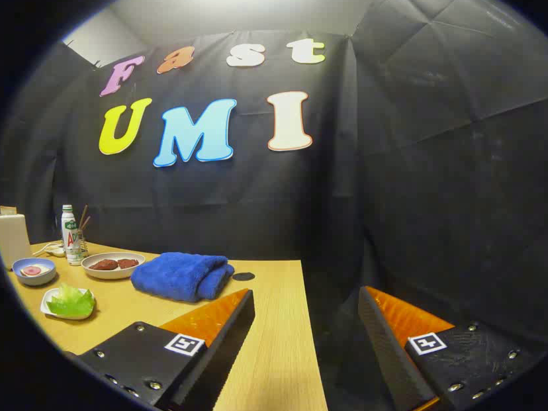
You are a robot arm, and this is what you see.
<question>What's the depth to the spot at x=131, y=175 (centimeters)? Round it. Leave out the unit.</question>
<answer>65</answer>
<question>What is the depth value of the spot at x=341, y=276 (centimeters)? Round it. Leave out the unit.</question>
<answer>64</answer>
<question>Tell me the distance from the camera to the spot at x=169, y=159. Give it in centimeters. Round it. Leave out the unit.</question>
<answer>63</answer>
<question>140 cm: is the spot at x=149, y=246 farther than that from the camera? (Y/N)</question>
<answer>N</answer>
